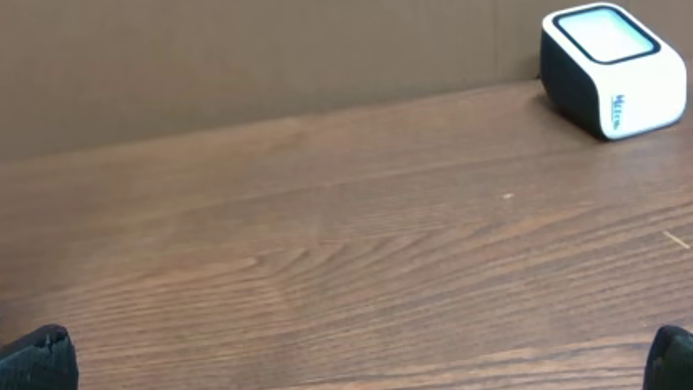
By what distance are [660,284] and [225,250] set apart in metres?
0.303

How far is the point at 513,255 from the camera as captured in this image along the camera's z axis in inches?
14.71

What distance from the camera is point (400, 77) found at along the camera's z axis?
2.067 feet

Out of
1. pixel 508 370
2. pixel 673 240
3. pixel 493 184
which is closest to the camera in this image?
pixel 508 370

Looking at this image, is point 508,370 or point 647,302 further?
point 647,302

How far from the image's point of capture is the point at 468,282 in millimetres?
358

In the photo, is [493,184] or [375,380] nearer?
[375,380]

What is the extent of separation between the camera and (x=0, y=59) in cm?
62.9

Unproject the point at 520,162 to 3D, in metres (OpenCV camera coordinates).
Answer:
(0.154, -0.029, 0.474)

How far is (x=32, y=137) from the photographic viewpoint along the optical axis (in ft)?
2.235

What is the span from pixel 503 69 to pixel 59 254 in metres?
0.497

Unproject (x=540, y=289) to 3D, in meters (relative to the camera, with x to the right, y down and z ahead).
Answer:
(0.122, 0.059, 0.343)

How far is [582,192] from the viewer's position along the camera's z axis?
421mm

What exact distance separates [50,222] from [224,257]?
0.203m

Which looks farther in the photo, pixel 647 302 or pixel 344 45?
pixel 344 45

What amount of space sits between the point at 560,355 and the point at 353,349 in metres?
0.116

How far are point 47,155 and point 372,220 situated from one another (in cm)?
43.7

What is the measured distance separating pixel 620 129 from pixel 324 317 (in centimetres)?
31.6

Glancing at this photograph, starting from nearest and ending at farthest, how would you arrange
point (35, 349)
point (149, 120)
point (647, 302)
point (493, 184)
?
point (35, 349) → point (647, 302) → point (493, 184) → point (149, 120)

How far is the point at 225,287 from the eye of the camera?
1.281ft

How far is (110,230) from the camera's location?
478mm

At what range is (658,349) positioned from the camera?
0.084 m

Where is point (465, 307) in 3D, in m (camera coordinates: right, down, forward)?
(0.074, 0.070, 0.340)
